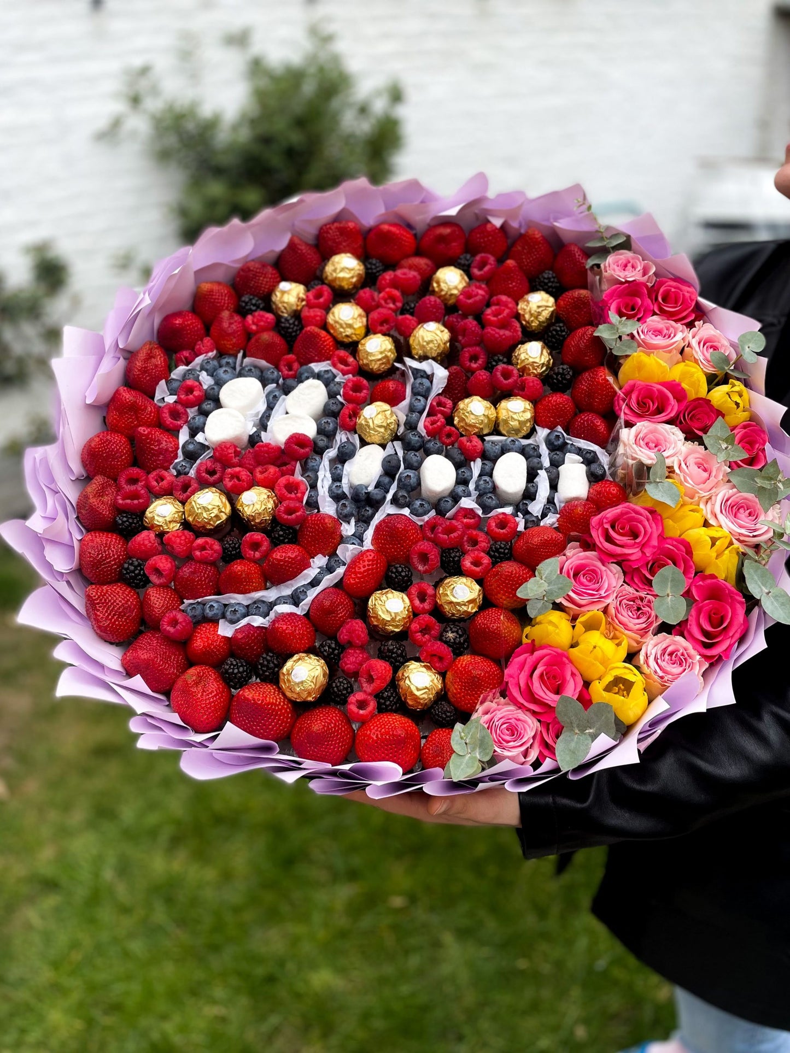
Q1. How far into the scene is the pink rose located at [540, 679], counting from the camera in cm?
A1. It's roughly 73.9 centimeters from the lens.

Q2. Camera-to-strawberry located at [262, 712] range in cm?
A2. Somewhere near 74.3 centimeters.

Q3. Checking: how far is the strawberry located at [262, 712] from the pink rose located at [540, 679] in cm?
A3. That's roughly 17.2 centimeters.

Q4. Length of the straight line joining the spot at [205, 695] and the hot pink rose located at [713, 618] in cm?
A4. That's roughly 31.7 centimeters.

